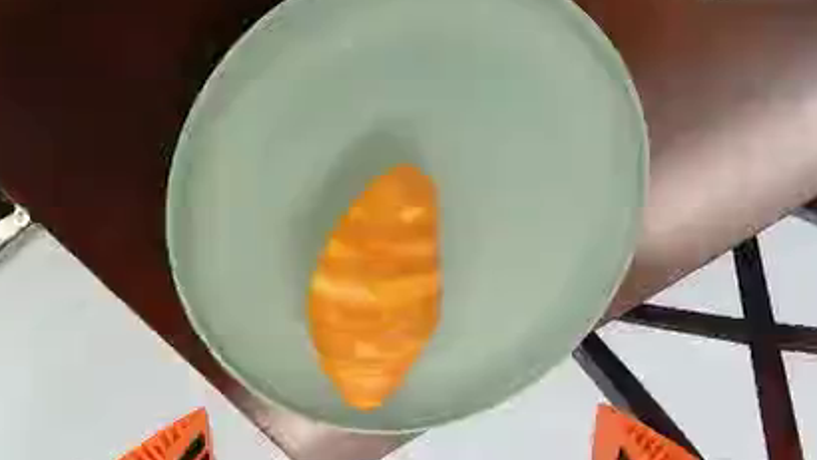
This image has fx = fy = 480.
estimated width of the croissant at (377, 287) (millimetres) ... 65
